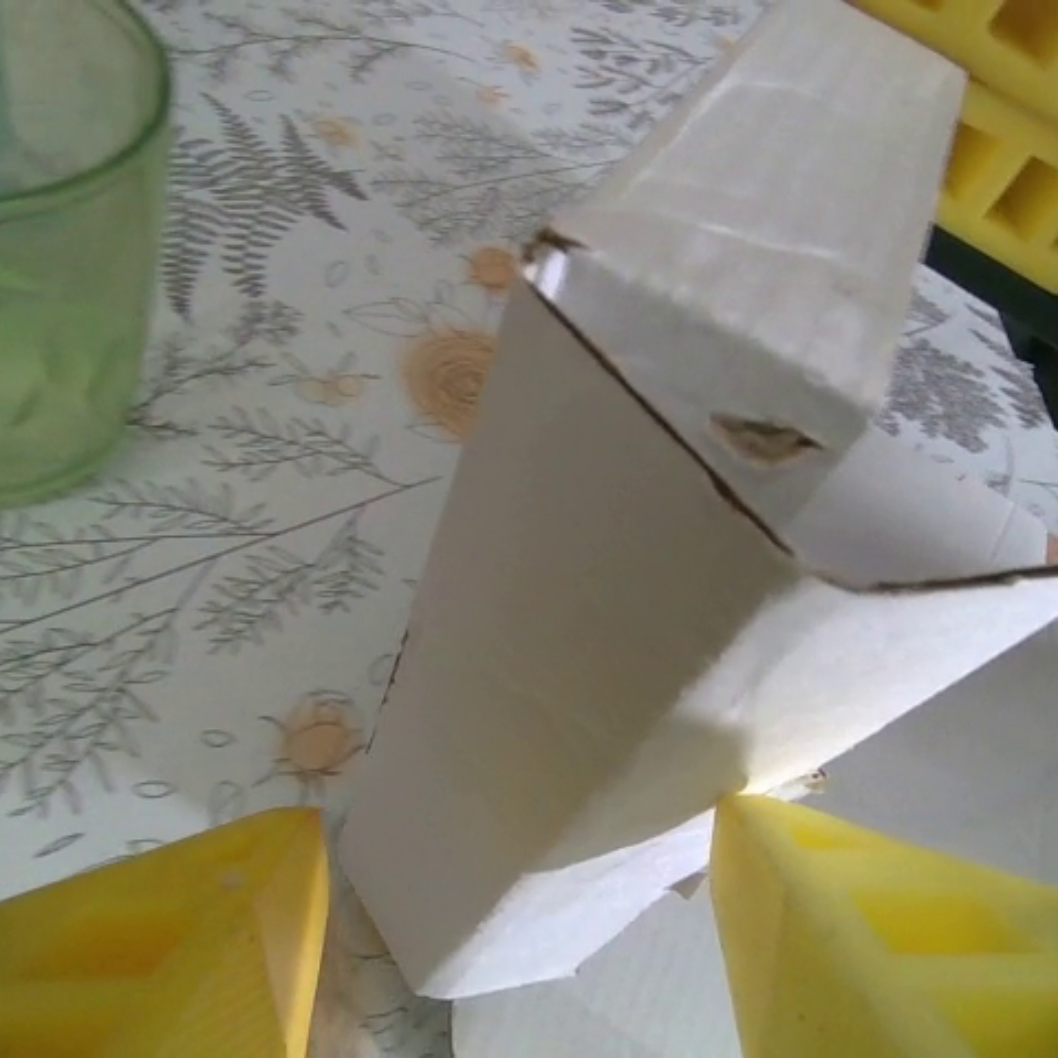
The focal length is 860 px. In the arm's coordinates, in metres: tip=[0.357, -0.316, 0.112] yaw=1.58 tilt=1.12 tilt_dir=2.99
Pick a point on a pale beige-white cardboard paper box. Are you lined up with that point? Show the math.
Pale beige-white cardboard paper box: at (629, 664)
Where the gripper would land if lowered vertically: (520, 844)
Gap right in the image ≈ 0.000 m
Gap up in the image ≈ 0.006 m
Image right, in the arm's axes = (cos(yaw), sin(yaw)) = (cos(1.58), sin(1.58)) = (-0.009, 1.000)
Image up, in the arm's axes = (-sin(yaw), cos(yaw)) = (-1.000, -0.009)
Move = gap right × image right + gap up × image up = 0.000 × (-0.009, 1.000) + 0.006 × (-1.000, -0.009) = (-0.006, 0.000) m
Target = tip + move = (0.357, -0.316) + (-0.006, 0.000) = (0.351, -0.316) m
Distance to move = √((-0.006)² + 0.000²) = 0.006 m
Lined up (within 0.02 m)? 0.006 < 0.02, so yes
